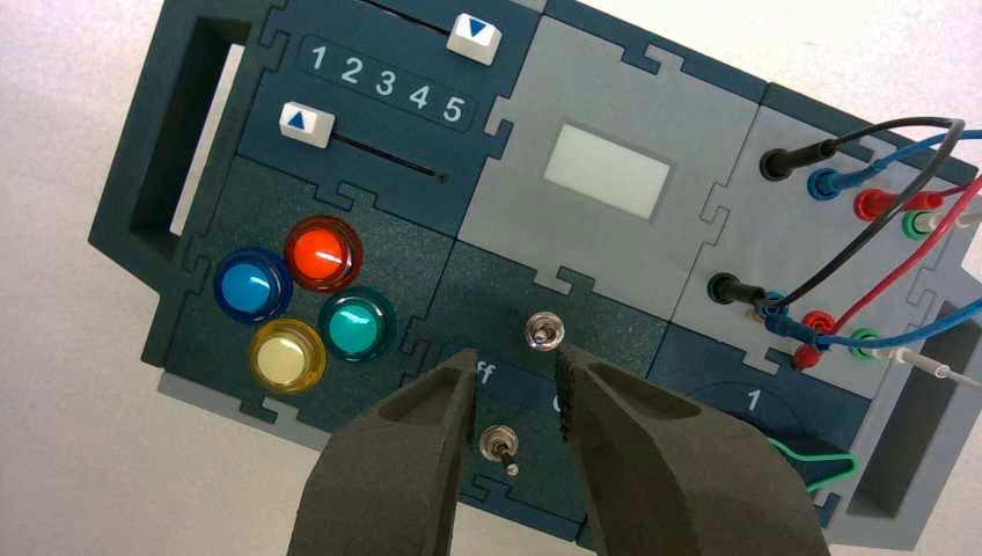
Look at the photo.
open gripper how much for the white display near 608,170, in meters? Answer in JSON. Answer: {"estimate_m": 0.025}
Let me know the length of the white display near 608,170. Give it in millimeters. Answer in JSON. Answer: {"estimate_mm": 49}
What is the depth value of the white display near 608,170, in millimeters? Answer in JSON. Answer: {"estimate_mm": 210}
